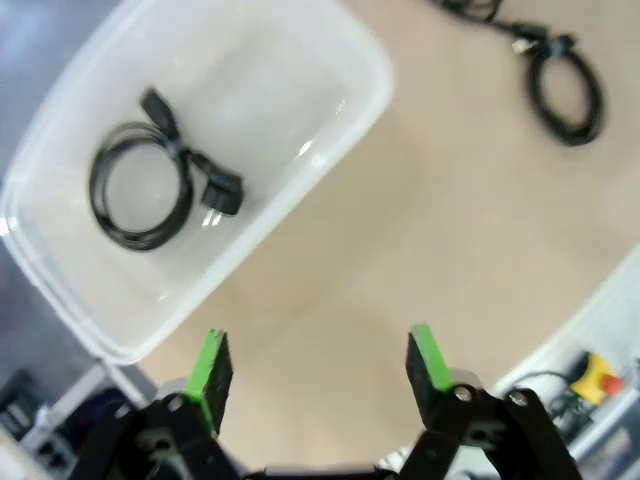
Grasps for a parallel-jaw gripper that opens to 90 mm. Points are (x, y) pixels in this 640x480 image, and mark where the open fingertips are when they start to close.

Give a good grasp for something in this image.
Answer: [[537, 18], [556, 64]]

